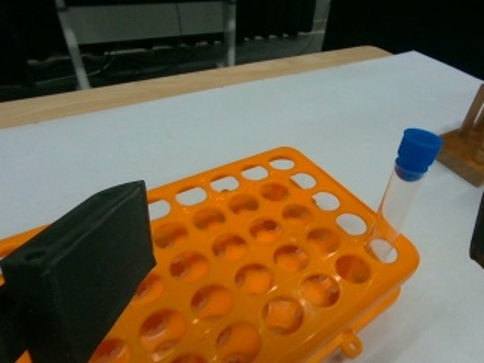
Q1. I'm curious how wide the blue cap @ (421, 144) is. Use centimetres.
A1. 1.5 centimetres

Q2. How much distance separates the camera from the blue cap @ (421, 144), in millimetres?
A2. 134 millimetres

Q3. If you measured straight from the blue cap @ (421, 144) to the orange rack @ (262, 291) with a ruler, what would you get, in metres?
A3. 0.097 metres

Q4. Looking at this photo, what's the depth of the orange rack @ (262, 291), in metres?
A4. 0.157 metres

